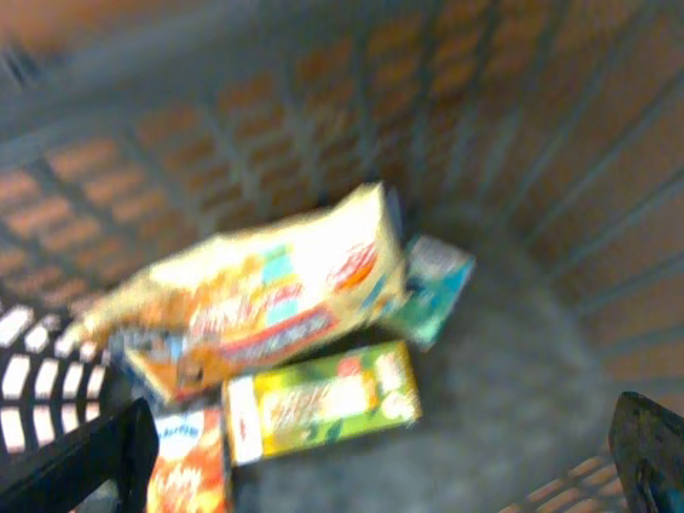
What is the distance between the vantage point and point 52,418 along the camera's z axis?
1.037 feet

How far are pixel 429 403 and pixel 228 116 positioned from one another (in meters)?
0.256

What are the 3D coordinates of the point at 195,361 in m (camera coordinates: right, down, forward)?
(-0.098, 0.071, 0.324)

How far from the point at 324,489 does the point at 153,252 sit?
20.9 centimetres

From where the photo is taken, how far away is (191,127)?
214 millimetres

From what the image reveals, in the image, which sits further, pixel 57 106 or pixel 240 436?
pixel 240 436

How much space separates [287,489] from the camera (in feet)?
1.135

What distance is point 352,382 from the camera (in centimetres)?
33.8

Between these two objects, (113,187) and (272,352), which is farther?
(272,352)

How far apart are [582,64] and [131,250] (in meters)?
0.270

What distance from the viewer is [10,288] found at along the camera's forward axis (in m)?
0.268

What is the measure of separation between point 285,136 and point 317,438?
0.209 m

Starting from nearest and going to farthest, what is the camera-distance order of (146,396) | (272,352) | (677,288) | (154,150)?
1. (154,150)
2. (677,288)
3. (272,352)
4. (146,396)

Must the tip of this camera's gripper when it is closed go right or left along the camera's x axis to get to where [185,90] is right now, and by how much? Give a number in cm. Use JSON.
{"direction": "left", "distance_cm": 7.2}

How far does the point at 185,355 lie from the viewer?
32.1 centimetres

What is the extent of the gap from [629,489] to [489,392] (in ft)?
0.935

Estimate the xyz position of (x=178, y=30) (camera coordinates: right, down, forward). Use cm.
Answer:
(-5.9, -8.2, 17.5)

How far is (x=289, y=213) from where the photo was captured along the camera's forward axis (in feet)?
1.032

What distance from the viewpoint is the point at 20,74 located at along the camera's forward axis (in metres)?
0.175

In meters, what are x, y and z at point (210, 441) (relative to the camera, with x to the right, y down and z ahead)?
(-0.092, 0.130, 0.334)

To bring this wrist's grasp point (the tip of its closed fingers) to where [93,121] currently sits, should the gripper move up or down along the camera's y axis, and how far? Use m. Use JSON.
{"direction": "up", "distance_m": 0.087}

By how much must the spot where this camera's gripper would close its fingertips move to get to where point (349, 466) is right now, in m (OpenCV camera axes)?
(-0.002, 0.124, 0.253)

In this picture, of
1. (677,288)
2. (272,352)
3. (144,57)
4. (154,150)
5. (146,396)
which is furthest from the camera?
(146,396)

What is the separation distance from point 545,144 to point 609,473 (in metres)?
0.227

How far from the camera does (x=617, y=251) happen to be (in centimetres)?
27.6

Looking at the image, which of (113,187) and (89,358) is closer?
(113,187)

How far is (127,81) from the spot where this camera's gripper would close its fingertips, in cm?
16.1
